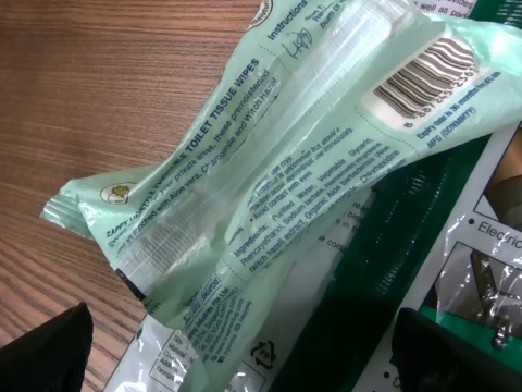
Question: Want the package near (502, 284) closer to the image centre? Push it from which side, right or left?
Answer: Right

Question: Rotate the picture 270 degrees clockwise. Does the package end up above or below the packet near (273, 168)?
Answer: Above

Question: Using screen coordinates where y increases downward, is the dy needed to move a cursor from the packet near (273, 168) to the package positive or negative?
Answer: Positive

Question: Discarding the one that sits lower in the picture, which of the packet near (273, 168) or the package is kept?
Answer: The packet

